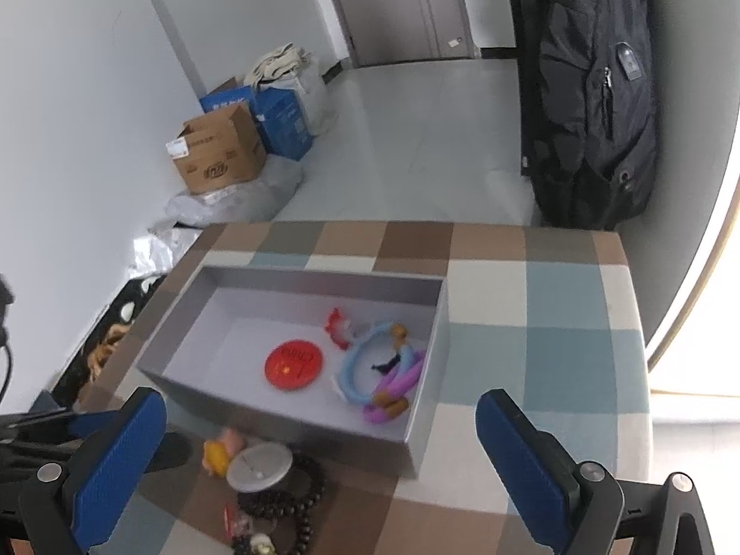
[request] Given that the black backpack at x=590, y=75 won't move, must the small red charm go left or right to reach it? Return JSON.
[reply] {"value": "right"}
[request] Moving the black backpack at x=590, y=75 horizontally to reach the red disc at x=295, y=367: right or left? Return JSON.
[reply] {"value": "left"}
[request] What horizontal direction, left or right, takes the black backpack at x=590, y=75 to the white round disc at x=257, y=468 in this picture? Return JSON.
[reply] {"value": "left"}
